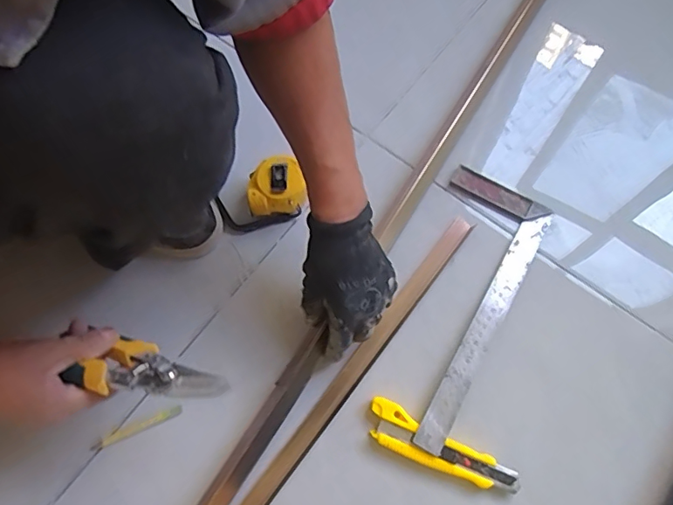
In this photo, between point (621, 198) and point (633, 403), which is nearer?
point (633, 403)

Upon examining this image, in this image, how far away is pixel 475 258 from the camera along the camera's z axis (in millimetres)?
564

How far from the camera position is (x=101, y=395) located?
0.409 m

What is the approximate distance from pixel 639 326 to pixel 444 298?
21.1cm

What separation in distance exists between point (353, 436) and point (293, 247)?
21.5cm

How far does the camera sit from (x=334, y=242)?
0.457 metres

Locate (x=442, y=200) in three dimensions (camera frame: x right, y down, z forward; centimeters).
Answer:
(12.6, -6.1, 59.5)

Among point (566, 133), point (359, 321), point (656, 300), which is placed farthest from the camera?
point (566, 133)

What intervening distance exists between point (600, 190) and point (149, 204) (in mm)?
528

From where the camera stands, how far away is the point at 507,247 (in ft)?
1.842

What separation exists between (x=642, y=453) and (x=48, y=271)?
0.671 m

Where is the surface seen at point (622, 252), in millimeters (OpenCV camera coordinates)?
(329, 0, 570)

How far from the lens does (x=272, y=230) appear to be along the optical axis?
0.589 m

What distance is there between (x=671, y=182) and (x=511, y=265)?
9.09 inches

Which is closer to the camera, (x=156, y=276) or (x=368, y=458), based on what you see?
(x=368, y=458)

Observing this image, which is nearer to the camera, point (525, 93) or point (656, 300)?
point (656, 300)

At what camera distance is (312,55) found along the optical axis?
40.2 centimetres

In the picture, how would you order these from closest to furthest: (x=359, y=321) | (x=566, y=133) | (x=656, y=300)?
(x=359, y=321) < (x=656, y=300) < (x=566, y=133)

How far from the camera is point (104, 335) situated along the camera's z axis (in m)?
0.440

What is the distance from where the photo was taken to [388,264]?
492mm

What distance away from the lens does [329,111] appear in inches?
16.64

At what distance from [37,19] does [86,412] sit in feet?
1.395

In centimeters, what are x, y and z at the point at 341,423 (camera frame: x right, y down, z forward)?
(0.6, 17.3, 51.5)
